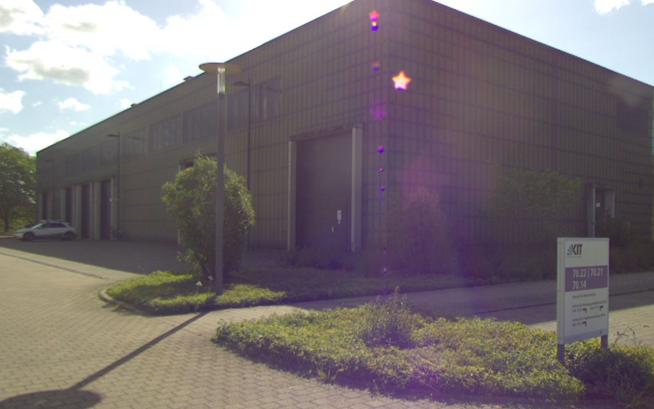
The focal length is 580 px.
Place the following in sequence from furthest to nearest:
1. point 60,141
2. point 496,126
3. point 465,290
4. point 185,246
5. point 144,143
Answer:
1. point 60,141
2. point 144,143
3. point 496,126
4. point 185,246
5. point 465,290

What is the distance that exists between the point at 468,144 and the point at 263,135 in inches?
415

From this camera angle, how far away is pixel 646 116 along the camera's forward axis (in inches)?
1368

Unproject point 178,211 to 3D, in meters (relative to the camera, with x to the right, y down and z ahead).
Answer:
(-3.39, 0.17, 13.75)

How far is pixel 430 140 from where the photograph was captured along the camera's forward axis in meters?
23.5

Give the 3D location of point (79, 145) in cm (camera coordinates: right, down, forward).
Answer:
(-2365, -547, 5886)

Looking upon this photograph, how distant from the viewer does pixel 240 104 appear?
105ft

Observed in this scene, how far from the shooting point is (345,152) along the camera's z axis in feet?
81.0

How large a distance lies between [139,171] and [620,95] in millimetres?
33388

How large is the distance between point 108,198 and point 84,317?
40623 millimetres

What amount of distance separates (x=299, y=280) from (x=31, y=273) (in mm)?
8267

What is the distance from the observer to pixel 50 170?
2733 inches

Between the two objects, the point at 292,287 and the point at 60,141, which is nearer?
the point at 292,287

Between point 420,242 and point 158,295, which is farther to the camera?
point 420,242

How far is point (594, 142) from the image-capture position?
3094cm

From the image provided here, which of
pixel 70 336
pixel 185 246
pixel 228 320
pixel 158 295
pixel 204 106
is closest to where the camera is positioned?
pixel 70 336

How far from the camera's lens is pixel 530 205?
1849 centimetres

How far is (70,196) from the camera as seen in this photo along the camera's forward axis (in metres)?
59.6

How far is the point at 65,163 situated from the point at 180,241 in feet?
180

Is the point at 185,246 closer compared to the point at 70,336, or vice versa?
the point at 70,336

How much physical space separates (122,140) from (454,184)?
106 ft

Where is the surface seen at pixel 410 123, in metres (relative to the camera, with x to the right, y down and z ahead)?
(3.32, -3.04, 22.82)

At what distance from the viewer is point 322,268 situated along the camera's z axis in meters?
16.7
